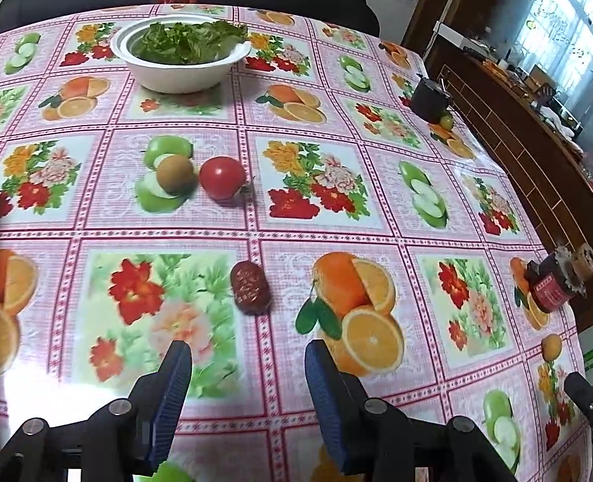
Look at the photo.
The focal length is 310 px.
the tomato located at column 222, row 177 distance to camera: 8 inches
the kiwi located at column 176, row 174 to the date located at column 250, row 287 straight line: 4 inches
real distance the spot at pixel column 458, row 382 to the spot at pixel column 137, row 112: 14 inches
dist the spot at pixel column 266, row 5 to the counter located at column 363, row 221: 51 inches
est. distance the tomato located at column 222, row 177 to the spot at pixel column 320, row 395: 6 inches
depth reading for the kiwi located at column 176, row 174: 8 inches
